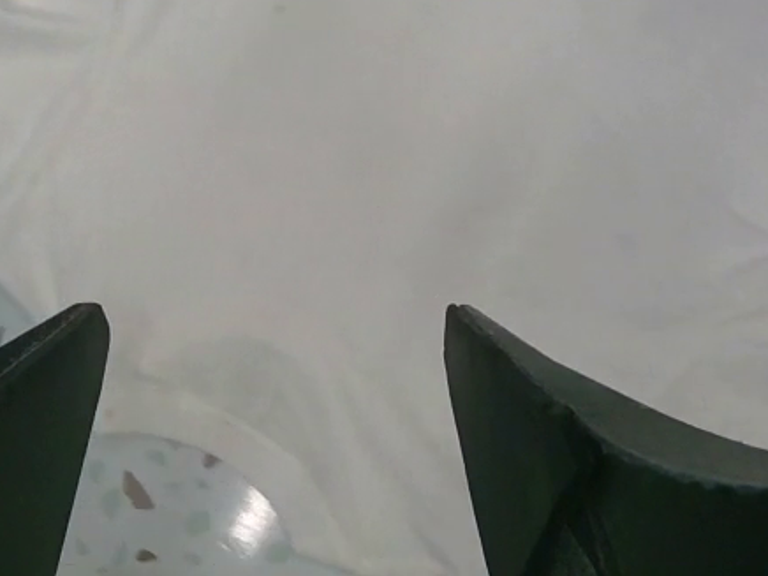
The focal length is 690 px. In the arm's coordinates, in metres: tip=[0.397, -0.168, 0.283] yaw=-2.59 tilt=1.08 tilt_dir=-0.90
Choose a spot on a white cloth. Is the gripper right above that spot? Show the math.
White cloth: pixel (501, 44)
Spot straight below the gripper: (388, 344)
Offset right in the image ~ 0.076 m
Offset up in the image ~ 0.183 m
Image right, in the arm's axes = (cos(yaw), sin(yaw)) = (cos(-2.59), sin(-2.59)) = (-0.852, -0.524)
Image up, in the arm's axes = (-sin(yaw), cos(yaw)) = (0.524, -0.852)
Move = offset right * image right + offset up * image up = 0.076 * (-0.852, -0.524) + 0.183 * (0.524, -0.852) = (0.031, -0.196) m
New position = tip + move = (0.397, -0.168) + (0.031, -0.196) = (0.428, -0.364) m
Distance to move = sqrt(0.031**2 + (-0.196)**2) = 0.198 m
Lined up (within 0.02 m)? 0.198 >= 0.02, so no
